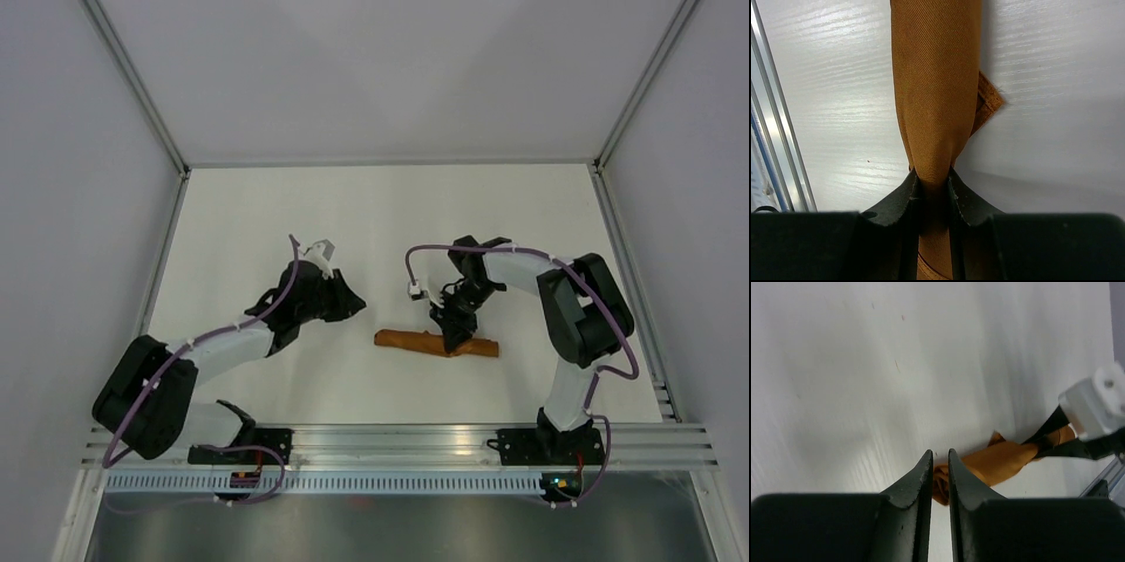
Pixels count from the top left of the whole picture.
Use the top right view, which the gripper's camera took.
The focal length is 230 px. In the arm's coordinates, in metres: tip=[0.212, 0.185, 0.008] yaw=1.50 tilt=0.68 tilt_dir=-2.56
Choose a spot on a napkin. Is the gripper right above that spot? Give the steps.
Napkin: at (935, 87)
Where the gripper would land: (938, 168)
Error right in the image ≈ 0.010 m
Error up in the image ≈ 0.056 m
Image right, in the arm's axes = (cos(yaw), sin(yaw)) = (cos(1.50), sin(1.50)) = (0.071, 0.997)
Image up, in the arm's axes = (-sin(yaw), cos(yaw)) = (-0.997, 0.071)
Move = error right * image right + error up * image up = 0.010 * (0.071, 0.997) + 0.056 * (-0.997, 0.071) = (-0.055, 0.014) m
Goal = tip + move = (0.212, 0.185) + (-0.055, 0.014) = (0.157, 0.199) m
Length of the move = sqrt((-0.055)^2 + 0.014^2) = 0.057 m
Lined up (within 0.02 m)? 0.057 >= 0.02, so no
